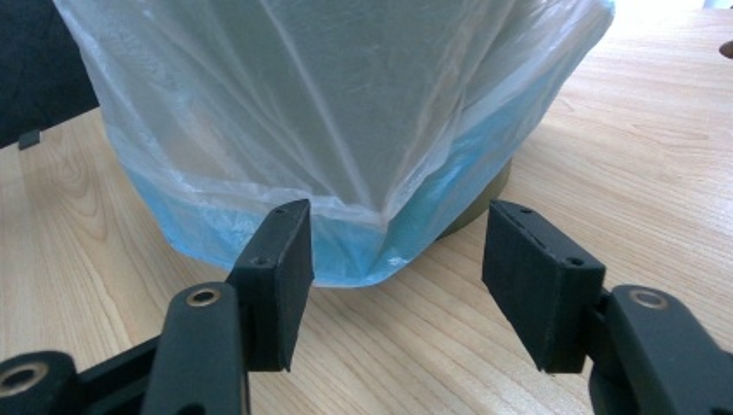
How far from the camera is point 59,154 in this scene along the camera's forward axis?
38.4 centimetres

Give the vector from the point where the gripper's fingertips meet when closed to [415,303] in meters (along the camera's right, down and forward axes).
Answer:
(0.014, 0.037, 0.056)

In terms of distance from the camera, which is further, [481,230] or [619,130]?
[619,130]

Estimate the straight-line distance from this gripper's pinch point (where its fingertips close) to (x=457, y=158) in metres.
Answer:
0.032

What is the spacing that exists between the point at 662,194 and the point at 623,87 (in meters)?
0.120

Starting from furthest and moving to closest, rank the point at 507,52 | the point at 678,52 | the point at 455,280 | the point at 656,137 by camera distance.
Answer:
the point at 678,52, the point at 656,137, the point at 455,280, the point at 507,52

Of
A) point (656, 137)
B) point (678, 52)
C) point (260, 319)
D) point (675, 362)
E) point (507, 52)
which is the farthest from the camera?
point (678, 52)

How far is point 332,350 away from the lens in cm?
15.9

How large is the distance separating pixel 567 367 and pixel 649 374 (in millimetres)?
25

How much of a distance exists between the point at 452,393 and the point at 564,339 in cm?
7.7

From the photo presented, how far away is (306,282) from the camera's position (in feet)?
0.321

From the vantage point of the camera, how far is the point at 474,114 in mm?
120

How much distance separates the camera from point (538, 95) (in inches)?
5.09

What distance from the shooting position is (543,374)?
0.445ft

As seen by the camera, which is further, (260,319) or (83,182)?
(83,182)

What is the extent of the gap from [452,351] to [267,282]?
104 mm

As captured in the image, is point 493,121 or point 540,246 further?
point 493,121

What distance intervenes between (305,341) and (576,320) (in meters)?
0.120

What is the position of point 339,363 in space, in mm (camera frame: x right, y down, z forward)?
(-11, 64, 154)

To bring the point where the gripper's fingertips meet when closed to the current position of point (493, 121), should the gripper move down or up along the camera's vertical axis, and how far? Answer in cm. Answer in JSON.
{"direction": "up", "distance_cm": 3.4}

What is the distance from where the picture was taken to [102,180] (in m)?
0.321

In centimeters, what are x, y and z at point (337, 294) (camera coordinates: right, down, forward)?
(-1.3, 4.2, 18.1)

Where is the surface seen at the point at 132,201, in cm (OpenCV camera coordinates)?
(-17.7, -0.4, 28.4)

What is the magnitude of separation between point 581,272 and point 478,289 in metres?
0.102

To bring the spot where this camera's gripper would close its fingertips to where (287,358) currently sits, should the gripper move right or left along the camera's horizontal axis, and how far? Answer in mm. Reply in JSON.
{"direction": "left", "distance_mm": 25}

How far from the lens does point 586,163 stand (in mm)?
216

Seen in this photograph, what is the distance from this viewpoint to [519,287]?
0.278 feet
